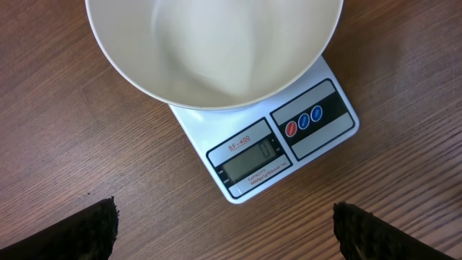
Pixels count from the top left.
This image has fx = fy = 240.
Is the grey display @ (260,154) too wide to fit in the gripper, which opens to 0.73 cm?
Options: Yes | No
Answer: Yes
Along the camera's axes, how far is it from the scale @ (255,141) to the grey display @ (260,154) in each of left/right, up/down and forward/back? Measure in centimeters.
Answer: right 0.5 cm, down 1.3 cm, forward 0.1 cm
